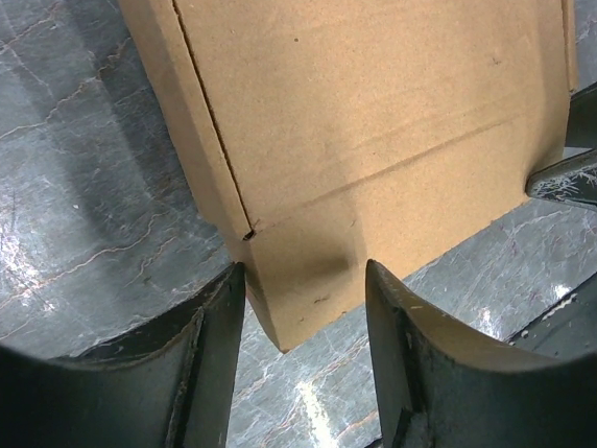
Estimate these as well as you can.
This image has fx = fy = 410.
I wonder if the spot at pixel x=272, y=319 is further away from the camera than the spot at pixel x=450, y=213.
No.
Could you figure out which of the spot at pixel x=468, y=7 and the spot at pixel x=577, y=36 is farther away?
The spot at pixel x=577, y=36.
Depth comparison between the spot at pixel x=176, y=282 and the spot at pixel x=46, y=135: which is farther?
The spot at pixel x=176, y=282.
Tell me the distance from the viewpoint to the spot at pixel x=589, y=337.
32.2 cm.
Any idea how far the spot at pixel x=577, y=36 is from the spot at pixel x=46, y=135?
31.8 cm.
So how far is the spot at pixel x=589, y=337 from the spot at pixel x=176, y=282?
33.0 cm.
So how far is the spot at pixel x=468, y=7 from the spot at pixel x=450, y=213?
8.1 cm.
